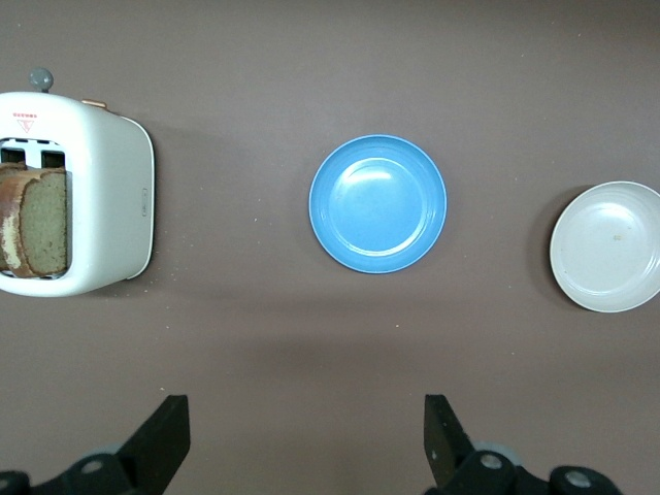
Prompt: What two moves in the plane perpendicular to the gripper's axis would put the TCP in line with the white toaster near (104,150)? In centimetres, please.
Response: left: 24.8 cm, up: 15.2 cm

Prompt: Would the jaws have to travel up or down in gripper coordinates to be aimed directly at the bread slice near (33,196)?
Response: up

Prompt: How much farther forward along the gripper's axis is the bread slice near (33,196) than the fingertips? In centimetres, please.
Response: 22.3 cm

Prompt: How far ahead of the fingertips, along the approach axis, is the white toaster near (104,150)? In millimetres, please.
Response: 297 mm

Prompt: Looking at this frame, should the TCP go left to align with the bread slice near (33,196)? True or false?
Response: true

